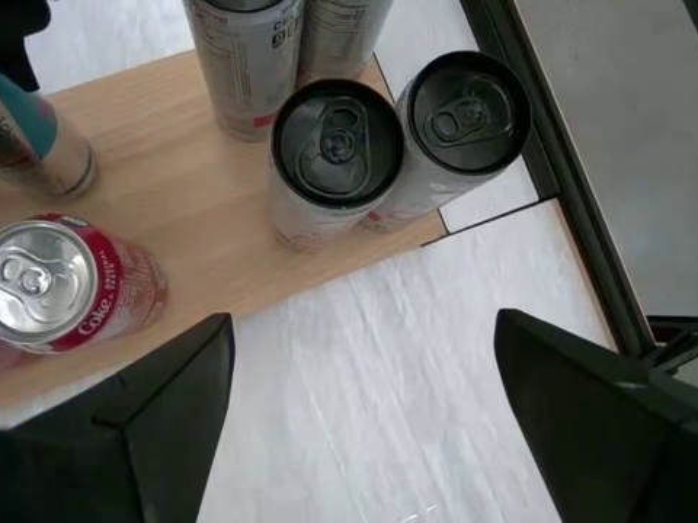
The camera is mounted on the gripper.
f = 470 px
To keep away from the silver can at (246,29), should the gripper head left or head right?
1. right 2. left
1
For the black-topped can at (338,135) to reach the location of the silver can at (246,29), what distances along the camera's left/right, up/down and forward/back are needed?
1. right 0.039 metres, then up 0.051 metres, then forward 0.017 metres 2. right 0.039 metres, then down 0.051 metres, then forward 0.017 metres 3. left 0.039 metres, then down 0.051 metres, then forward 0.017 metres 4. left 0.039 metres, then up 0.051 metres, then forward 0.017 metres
4
